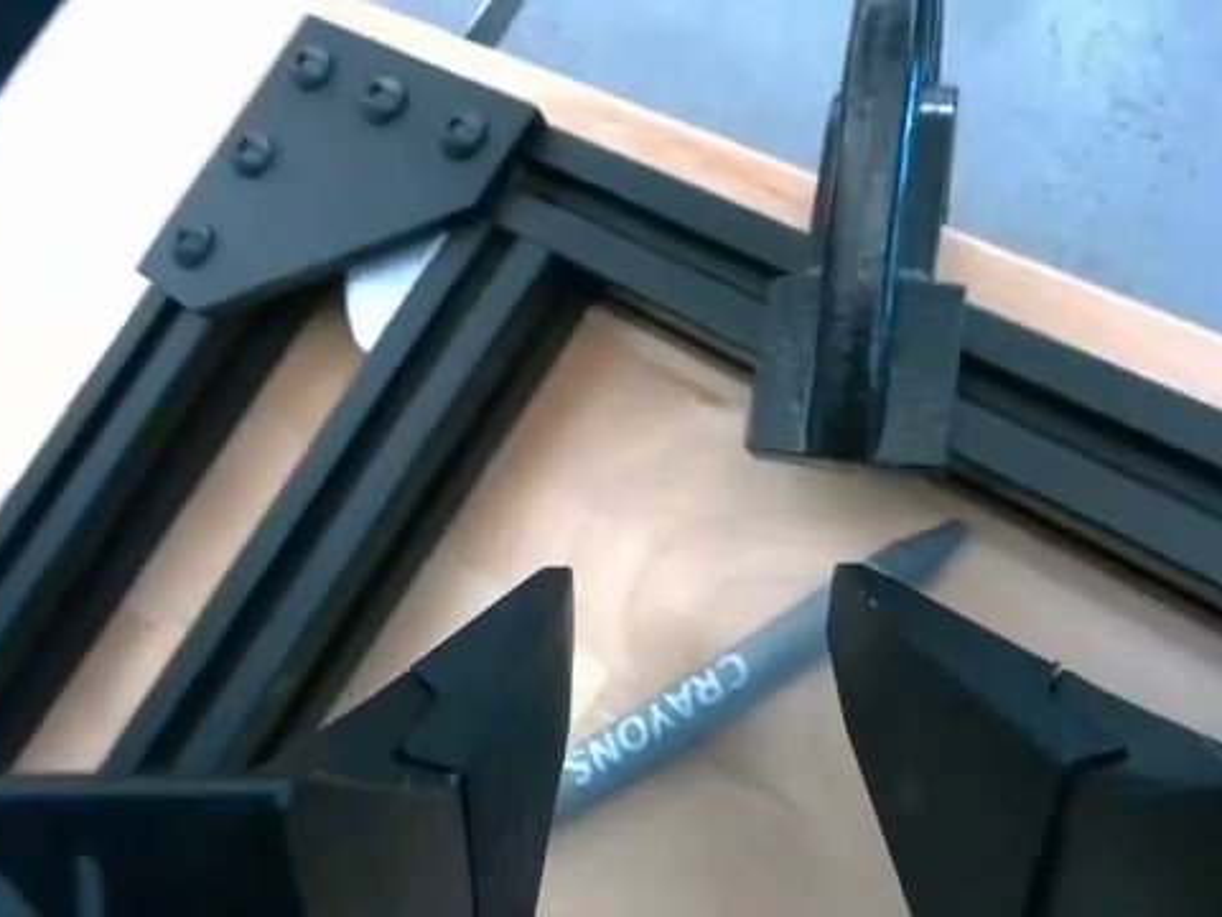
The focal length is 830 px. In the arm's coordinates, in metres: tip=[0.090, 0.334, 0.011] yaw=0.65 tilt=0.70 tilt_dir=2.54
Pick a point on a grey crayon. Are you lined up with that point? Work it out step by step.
Grey crayon: at (719, 694)
Spot straight below the gripper: (721, 629)
Gap right in the picture ≈ -0.001 m
Gap up in the picture ≈ -0.009 m
Picture right, in the arm's axes = (cos(yaw), sin(yaw)) = (cos(0.65), sin(0.65)) = (0.796, 0.605)
Picture up, in the arm's axes = (-sin(yaw), cos(yaw)) = (-0.605, 0.796)
Move = gap right · picture right + gap up · picture up = -0.001 · (0.796, 0.605) + (-0.009) · (-0.605, 0.796) = (0.005, -0.008) m
Goal = tip + move = (0.090, 0.334) + (0.005, -0.008) = (0.095, 0.326) m
Distance to move = √(0.005² + (-0.008)²) = 0.009 m
Lined up (within 0.02 m)? 0.009 < 0.02, so yes
